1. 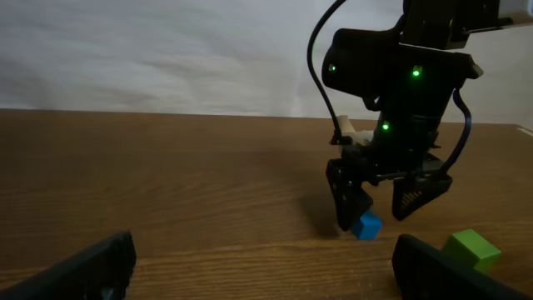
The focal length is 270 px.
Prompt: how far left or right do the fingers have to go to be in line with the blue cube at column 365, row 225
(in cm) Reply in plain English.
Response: Something like 12.8 cm right.

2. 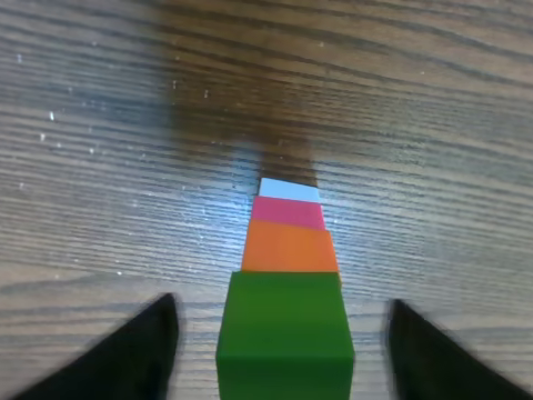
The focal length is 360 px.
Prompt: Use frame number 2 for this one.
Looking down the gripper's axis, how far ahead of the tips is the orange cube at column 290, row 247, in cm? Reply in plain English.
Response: 1.8 cm forward.

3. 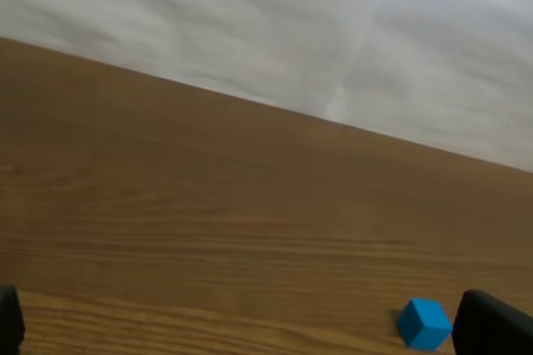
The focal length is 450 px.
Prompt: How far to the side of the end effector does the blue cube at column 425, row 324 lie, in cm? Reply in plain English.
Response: About 13.9 cm right, I think.

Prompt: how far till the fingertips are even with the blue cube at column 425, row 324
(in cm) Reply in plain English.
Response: 17.7 cm.

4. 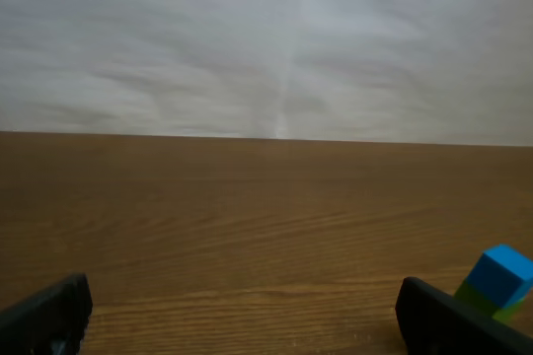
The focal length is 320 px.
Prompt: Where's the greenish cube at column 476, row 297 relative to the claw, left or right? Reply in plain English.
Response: Going by the photo, right.

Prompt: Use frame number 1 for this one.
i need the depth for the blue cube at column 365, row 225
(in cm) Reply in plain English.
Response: The depth is 34.3 cm.

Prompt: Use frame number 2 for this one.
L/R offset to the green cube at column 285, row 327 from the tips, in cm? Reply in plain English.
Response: Approximately 0.1 cm right.

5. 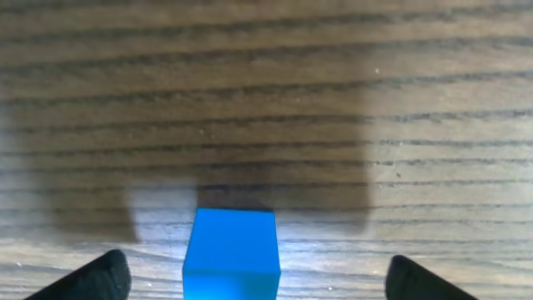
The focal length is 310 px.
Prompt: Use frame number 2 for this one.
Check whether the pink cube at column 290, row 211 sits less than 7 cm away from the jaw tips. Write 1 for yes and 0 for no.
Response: 1

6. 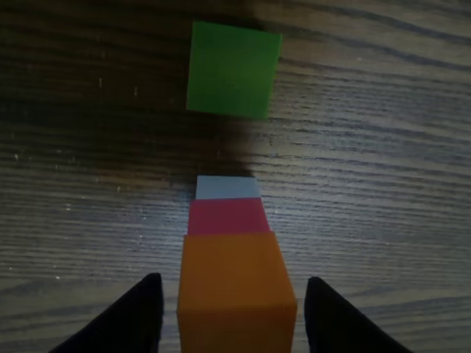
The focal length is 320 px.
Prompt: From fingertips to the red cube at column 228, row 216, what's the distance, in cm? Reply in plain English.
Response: About 2.4 cm from the red cube at column 228, row 216.

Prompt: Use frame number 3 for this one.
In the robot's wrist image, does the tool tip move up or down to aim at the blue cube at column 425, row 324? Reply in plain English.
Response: The answer is down.

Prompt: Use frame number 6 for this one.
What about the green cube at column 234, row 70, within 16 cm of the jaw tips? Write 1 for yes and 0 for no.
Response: 1

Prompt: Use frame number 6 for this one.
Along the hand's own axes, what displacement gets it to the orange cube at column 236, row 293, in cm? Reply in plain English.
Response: Roughly 0.2 cm right, 1.9 cm up and 1.8 cm back.

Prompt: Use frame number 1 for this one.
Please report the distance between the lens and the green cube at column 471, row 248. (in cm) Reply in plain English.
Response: Estimated at 26.2 cm.

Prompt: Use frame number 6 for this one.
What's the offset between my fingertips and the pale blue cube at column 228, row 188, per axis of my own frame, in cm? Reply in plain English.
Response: The fingertips need to go 0.2 cm left, 1.3 cm up and 4.4 cm forward.

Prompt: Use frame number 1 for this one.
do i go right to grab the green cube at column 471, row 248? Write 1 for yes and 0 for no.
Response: 1

